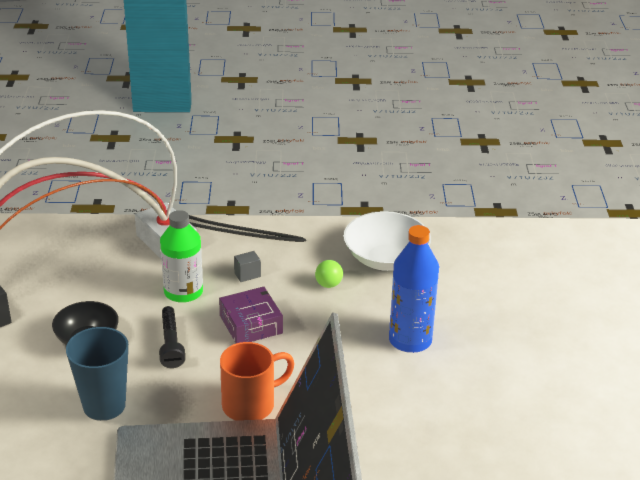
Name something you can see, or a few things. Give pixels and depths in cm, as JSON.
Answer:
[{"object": "bowl", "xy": [379, 238], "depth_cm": 204.0}, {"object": "cup", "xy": [104, 380], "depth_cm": 163.7}]

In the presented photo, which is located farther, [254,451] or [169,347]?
[169,347]

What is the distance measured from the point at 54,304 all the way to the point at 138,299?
0.13 meters

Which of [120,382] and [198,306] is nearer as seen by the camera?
[120,382]

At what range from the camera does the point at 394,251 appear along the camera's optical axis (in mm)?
2018

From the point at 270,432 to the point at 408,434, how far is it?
192 mm

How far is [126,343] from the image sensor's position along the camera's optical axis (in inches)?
65.28

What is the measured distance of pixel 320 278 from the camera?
191.9 centimetres

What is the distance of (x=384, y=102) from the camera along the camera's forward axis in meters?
3.84

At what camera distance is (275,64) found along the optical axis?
403.5cm

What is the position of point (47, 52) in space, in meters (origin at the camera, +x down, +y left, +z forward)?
(-0.631, 0.917, 4.075)

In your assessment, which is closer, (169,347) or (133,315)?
(169,347)

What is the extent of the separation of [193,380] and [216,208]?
63.68 inches

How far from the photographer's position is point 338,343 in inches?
60.33

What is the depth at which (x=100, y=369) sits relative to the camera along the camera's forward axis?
5.318ft

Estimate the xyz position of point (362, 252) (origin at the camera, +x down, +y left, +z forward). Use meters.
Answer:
(0.021, -0.071, 2.012)

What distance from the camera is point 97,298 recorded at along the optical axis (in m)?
1.91

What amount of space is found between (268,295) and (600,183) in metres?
1.86
